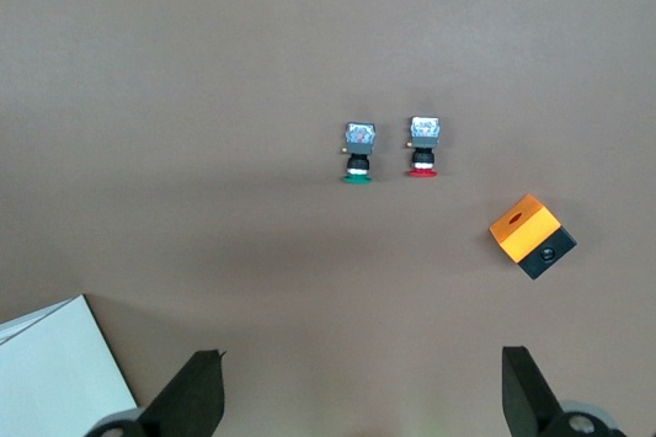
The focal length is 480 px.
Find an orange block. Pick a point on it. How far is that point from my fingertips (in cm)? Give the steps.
Where the fingertips would meet: at (362, 356), depth ≈ 16.4 cm
Orange block: at (529, 223), depth ≈ 57.6 cm
Ahead = object depth - fingertip depth = 57.6 - 16.4 = 41.2 cm
Right of the fingertips ≈ 17.5 cm
Down from the fingertips ≈ -1.1 cm
Total distance = √(ahead² + right² + down²) = √(41.2² + 17.5² + (-1.1)²) = 44.8 cm
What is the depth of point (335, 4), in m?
0.603
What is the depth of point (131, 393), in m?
0.715
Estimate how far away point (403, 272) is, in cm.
67.1
